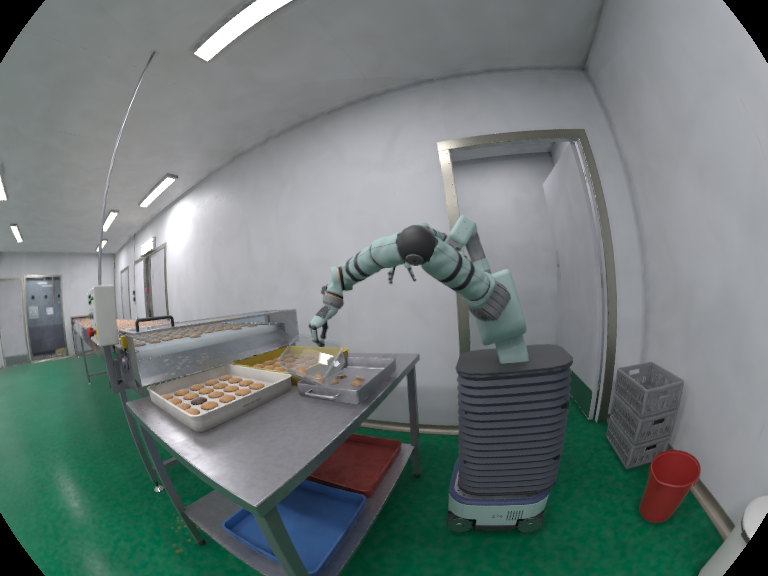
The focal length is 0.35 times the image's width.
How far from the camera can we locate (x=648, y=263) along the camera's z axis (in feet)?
3.84

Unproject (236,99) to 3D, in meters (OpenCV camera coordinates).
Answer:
(-1.232, -1.574, 1.610)

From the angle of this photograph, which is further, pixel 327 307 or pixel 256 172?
pixel 256 172

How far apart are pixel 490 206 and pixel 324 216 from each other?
7.399 feet

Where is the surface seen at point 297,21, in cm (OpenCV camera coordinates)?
(-53.0, -163.3, 99.6)

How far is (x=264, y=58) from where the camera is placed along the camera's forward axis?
1.25 m

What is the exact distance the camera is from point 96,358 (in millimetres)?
3656

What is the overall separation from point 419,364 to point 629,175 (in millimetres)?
2107

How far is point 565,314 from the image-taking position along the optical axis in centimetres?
212.7

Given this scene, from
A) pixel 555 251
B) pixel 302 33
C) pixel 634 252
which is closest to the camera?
pixel 302 33

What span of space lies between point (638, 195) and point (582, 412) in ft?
5.52

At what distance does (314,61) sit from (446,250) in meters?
1.87

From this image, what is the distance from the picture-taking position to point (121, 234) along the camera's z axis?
382.0cm

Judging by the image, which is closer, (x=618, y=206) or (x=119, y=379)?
(x=119, y=379)

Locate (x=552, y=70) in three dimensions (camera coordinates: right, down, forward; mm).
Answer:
(1363, -1760, 1348)

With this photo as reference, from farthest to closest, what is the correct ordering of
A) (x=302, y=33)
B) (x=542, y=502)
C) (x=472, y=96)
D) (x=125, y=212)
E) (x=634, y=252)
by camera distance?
(x=125, y=212)
(x=472, y=96)
(x=634, y=252)
(x=302, y=33)
(x=542, y=502)

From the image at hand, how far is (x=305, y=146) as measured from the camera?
2.18m

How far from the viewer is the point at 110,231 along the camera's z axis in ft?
11.29

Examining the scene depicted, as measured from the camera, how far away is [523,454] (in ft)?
2.51

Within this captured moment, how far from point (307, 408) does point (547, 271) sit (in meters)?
3.29

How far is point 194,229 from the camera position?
9.498 feet

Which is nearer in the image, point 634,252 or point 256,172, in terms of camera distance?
point 634,252

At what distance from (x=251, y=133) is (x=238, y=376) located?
93.29 inches
